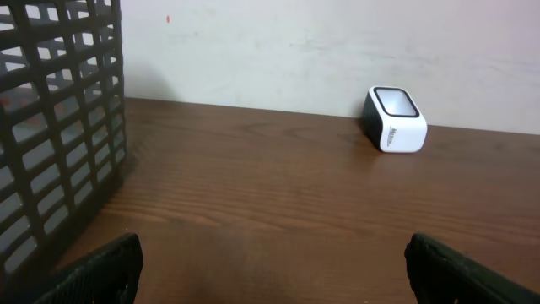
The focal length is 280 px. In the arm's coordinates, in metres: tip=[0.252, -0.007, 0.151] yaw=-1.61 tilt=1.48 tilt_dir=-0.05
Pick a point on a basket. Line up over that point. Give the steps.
Basket: pixel (62, 119)
Spot straight below the gripper: below the image
Offset right in the image ≈ -0.165 m
Offset up in the image ≈ 0.137 m
Image right, in the arm's axes = (cos(yaw), sin(yaw)) = (cos(-1.61), sin(-1.61)) = (-0.039, -0.999)
Image up, in the arm's axes = (-sin(yaw), cos(yaw)) = (0.999, -0.039)
Move = offset right × image right + offset up × image up = -0.165 × (-0.039, -0.999) + 0.137 × (0.999, -0.039) = (0.143, 0.159) m
New position = tip + move = (0.252, -0.007) + (0.143, 0.159) = (0.395, 0.152) m
Distance to move = √(0.143² + 0.159²) = 0.214 m
Lined up to begin with (within 0.02 m)? 0.214 ≥ 0.02, so no
